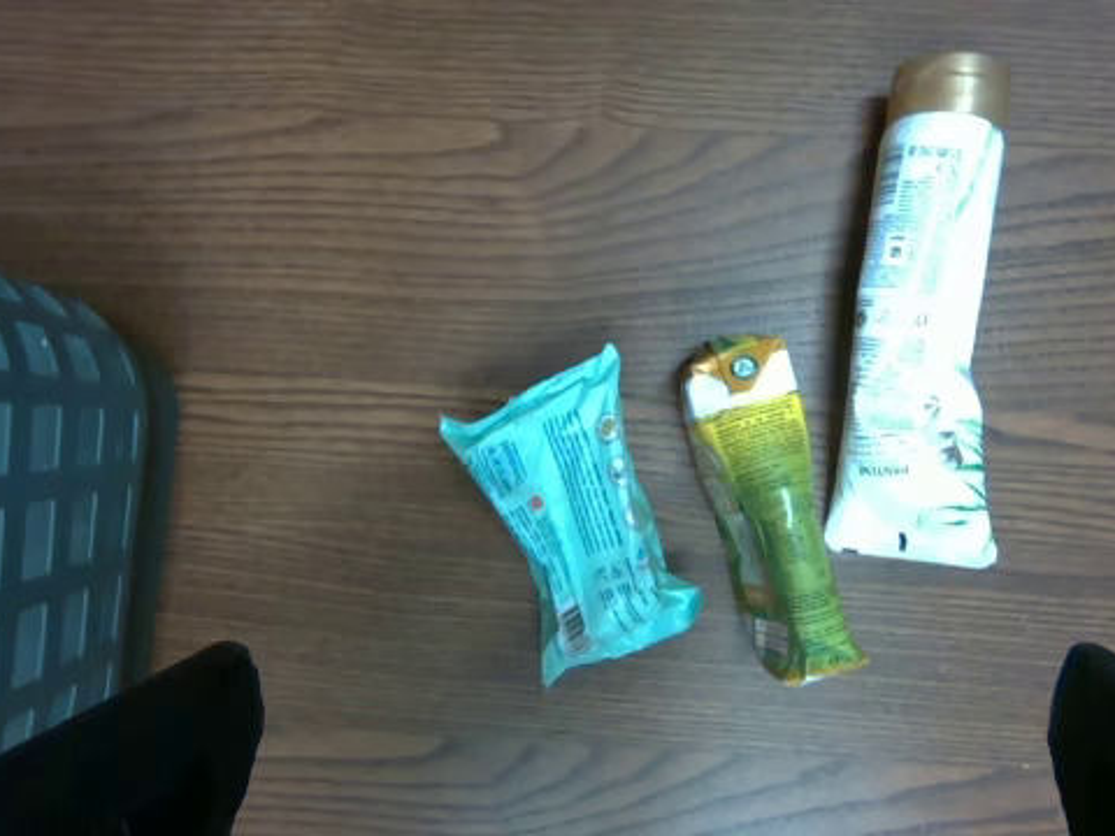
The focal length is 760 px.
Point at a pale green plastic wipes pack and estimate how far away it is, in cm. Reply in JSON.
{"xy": [542, 453], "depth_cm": 31.6}
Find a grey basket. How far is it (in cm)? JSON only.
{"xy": [22, 384], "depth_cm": 24.1}
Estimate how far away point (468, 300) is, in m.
0.349
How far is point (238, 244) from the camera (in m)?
0.351
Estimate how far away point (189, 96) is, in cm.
35.2
